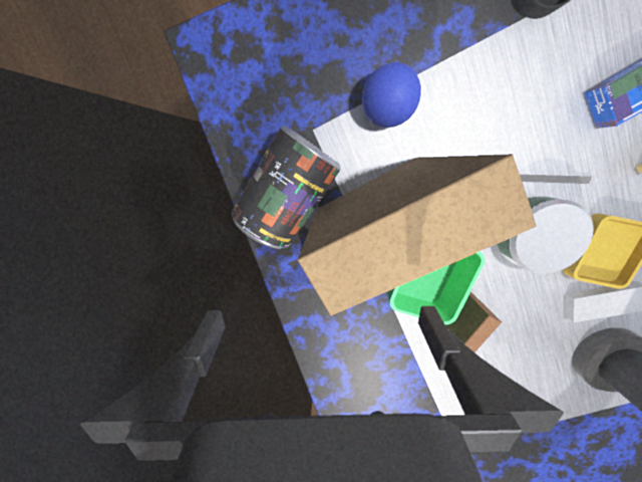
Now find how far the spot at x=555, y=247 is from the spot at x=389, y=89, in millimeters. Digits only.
247

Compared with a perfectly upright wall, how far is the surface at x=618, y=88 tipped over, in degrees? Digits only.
90

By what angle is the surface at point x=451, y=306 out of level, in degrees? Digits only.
90

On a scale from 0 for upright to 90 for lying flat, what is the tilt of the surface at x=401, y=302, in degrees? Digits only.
0

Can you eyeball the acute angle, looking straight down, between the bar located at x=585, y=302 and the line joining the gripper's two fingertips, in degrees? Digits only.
13

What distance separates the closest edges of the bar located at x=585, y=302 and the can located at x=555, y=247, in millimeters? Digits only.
60

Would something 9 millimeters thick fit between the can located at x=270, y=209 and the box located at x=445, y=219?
No.

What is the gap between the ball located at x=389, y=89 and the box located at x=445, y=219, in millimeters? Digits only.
39

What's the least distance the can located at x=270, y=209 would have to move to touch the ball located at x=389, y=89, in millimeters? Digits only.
52

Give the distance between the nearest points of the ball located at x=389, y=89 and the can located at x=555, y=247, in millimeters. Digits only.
162

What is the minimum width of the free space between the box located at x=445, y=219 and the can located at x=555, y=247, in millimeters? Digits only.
92

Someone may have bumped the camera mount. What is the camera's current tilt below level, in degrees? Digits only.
73

